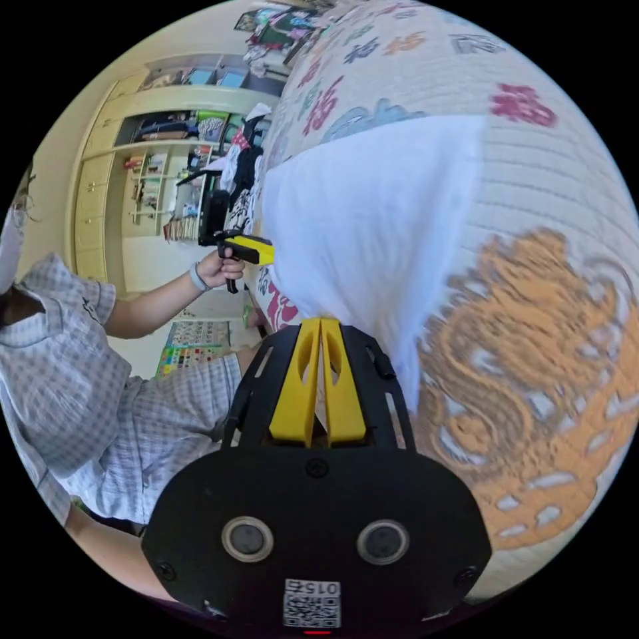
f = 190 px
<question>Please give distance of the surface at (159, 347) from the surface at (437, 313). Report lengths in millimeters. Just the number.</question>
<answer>2011</answer>
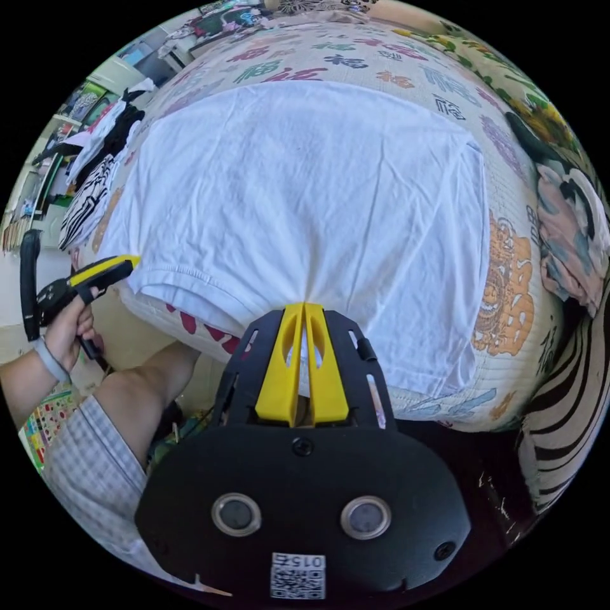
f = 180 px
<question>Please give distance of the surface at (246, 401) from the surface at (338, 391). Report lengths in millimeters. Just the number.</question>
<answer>36</answer>
